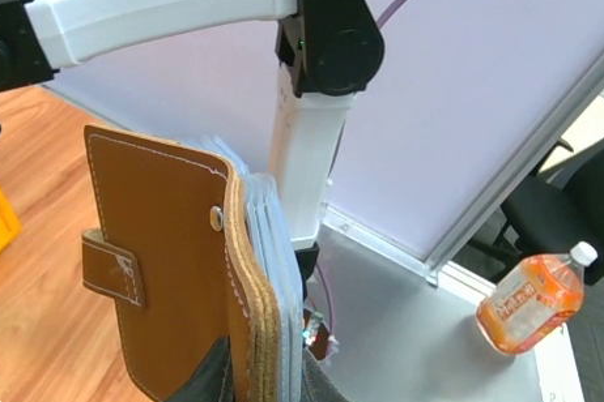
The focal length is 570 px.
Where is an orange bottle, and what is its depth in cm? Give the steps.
Pixel: (534, 300)
Endpoints: (490, 343), (588, 246)
Span in the image = √((588 − 490)² + (343 − 246)²) = 138 px
True span ≈ 20.2 cm
Distance = focal length × true span ÷ span in the image = 570 × 20.2 ÷ 138 = 83.4 cm
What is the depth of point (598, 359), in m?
2.64
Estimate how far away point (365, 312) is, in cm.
82.8
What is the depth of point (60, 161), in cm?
77.0
